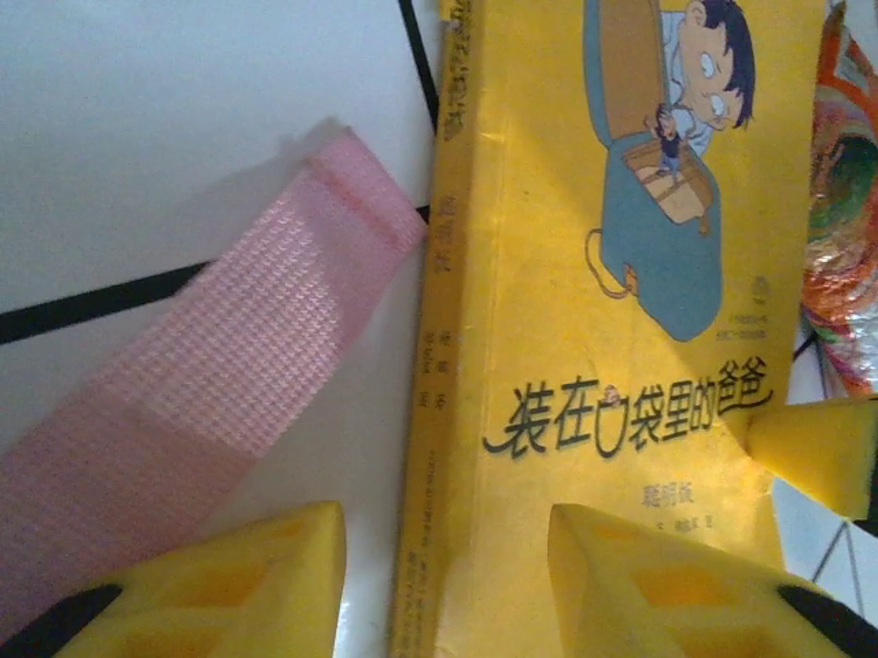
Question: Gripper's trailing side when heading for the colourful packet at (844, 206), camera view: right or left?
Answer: left

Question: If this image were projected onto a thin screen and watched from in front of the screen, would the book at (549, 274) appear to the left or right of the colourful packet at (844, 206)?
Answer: left

